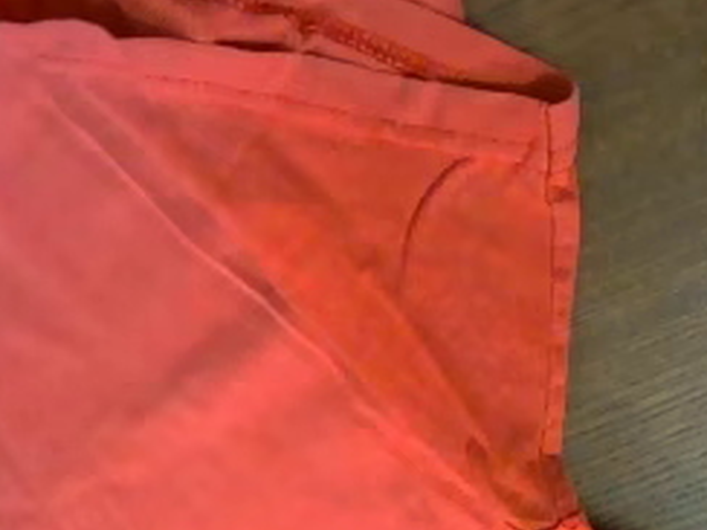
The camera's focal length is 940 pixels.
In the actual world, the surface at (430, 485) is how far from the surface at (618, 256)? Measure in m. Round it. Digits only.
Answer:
0.09
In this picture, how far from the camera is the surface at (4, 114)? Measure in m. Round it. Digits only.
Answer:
0.29
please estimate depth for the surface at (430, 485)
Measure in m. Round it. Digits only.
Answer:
0.28
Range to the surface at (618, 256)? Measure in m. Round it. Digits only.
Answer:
0.26
